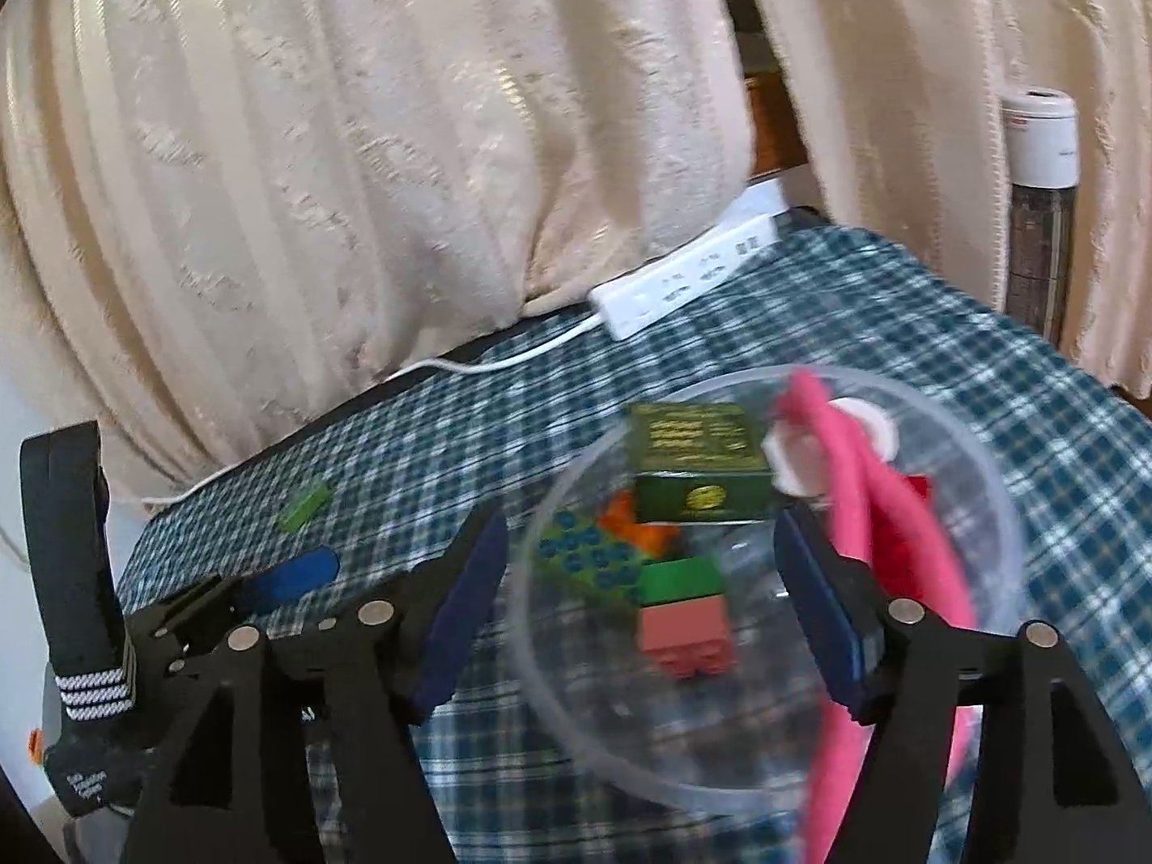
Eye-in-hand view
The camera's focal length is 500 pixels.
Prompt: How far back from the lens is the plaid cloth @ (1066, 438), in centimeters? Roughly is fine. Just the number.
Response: 19

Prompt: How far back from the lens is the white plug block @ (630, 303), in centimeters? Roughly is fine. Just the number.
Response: 42

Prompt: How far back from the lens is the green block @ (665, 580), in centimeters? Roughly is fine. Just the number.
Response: 19

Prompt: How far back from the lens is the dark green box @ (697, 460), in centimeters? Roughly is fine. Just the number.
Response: 22

